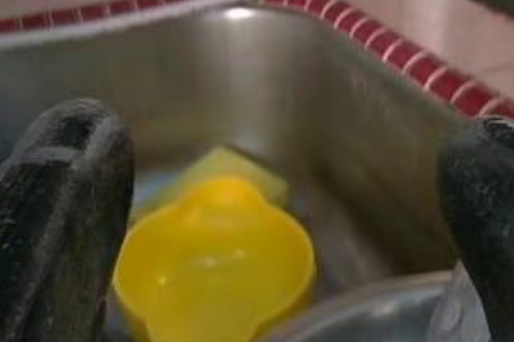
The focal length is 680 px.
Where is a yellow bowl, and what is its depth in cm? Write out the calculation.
Pixel: (207, 273)
Opposite edges: (133, 336), (285, 212)
Apparent span = √((285 - 133)² + (336 - 212)²) = 196 px
Actual span ≈ 10.9 cm
Distance from the camera = focal length · actual span / apparent span = 680 · 10.9 / 196 = 37.8 cm
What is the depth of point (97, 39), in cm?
45.6
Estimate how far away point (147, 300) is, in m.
0.373
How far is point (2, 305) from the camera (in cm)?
6.0
